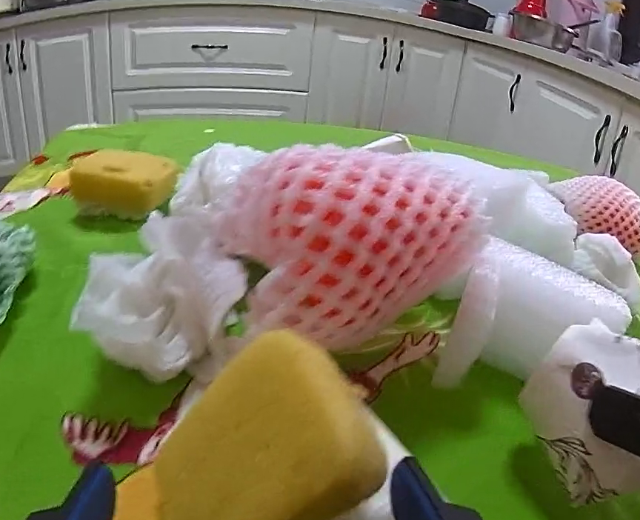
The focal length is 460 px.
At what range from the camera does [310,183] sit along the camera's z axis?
0.15 m

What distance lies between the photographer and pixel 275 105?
1650 millimetres

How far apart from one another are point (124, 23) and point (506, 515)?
1745mm

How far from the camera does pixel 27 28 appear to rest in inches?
51.18

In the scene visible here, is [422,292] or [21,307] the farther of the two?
[21,307]

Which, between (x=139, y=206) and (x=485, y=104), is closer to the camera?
(x=139, y=206)

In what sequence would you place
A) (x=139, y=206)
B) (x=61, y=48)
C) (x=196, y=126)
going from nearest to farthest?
(x=139, y=206) → (x=196, y=126) → (x=61, y=48)

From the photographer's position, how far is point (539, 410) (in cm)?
14.9

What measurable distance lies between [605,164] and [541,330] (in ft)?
3.31

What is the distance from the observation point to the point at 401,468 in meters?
0.10

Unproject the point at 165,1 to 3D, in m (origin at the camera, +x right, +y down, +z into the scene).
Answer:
(-0.489, -0.939, 1.364)

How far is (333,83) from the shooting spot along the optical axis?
5.369 ft

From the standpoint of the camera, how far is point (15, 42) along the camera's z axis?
1.31 metres

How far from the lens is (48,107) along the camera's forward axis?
4.861 ft

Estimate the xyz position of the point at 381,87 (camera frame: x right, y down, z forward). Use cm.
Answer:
(25.0, -66.7, 166.7)

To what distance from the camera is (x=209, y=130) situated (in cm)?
46.0

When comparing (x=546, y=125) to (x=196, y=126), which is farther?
(x=546, y=125)

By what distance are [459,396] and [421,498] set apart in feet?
0.35

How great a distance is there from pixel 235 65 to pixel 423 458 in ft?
5.36

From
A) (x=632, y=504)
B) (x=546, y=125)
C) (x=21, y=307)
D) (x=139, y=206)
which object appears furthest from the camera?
(x=546, y=125)

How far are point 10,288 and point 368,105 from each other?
1.67 metres

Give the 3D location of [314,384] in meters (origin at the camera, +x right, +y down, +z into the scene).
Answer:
(-0.001, 0.029, 0.105)

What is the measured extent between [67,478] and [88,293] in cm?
7.1
